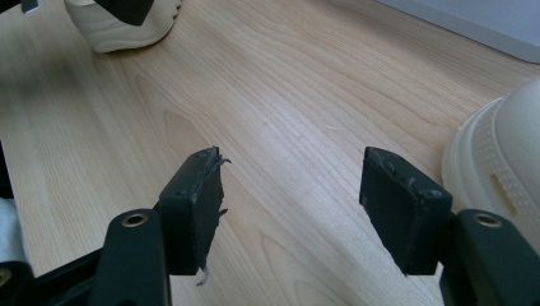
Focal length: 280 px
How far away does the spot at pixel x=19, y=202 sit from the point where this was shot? 0.204 metres
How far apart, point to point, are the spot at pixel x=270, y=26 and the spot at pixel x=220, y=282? 0.213 metres
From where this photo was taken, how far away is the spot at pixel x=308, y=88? 0.208 metres
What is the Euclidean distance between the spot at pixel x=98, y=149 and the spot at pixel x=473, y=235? 0.236 metres
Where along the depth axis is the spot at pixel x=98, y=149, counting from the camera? 0.215 metres
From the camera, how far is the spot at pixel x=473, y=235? 0.062 metres
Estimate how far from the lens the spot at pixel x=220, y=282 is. 0.151 metres
